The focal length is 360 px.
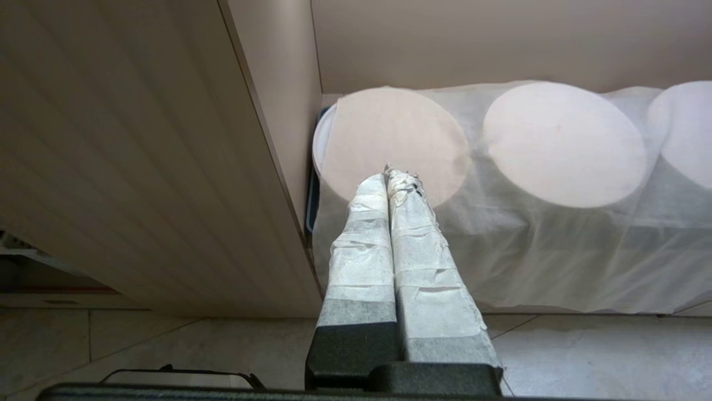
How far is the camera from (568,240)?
522 mm

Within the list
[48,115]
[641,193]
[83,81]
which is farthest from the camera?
[641,193]

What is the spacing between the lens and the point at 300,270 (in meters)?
0.59

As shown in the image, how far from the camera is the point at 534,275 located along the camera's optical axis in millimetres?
600

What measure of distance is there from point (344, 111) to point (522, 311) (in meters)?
0.62

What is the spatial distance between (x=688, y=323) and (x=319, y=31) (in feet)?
3.53

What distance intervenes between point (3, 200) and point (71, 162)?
0.15 meters

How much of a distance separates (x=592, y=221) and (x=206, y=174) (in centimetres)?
50.9

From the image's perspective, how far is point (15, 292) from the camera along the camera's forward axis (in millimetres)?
835

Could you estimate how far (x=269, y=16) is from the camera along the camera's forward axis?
315 mm

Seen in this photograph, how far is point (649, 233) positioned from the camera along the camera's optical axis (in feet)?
1.67

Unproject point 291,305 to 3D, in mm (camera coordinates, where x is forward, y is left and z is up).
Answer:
(762, 139, -219)

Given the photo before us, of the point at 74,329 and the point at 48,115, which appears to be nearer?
the point at 48,115

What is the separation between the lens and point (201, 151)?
322 mm

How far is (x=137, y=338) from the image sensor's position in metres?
0.88

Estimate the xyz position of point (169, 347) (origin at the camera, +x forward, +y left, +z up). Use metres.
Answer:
(0.866, 0.460, -0.353)

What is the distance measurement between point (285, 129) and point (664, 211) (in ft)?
1.78

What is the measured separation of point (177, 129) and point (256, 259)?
0.966 ft

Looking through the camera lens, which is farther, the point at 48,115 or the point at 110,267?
the point at 110,267

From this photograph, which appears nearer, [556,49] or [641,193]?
[641,193]

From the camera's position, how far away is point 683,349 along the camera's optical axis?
32.07 inches

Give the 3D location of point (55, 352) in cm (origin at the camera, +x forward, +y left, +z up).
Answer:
(86.7, 74.4, -36.7)

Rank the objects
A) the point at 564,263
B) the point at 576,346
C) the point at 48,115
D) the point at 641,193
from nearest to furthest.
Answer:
1. the point at 48,115
2. the point at 641,193
3. the point at 564,263
4. the point at 576,346
